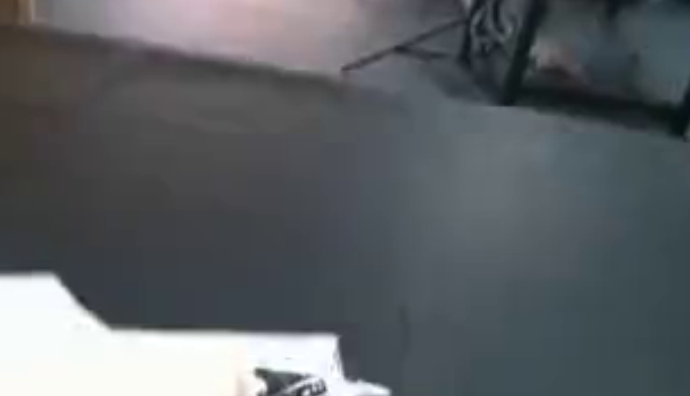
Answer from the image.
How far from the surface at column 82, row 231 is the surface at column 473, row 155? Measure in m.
0.257 m
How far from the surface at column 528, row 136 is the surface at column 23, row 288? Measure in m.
0.351 m
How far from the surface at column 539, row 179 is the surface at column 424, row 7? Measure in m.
2.806 m
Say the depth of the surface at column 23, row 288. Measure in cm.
33.1 cm
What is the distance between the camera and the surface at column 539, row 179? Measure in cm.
48.9 cm
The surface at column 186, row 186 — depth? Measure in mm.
430 mm
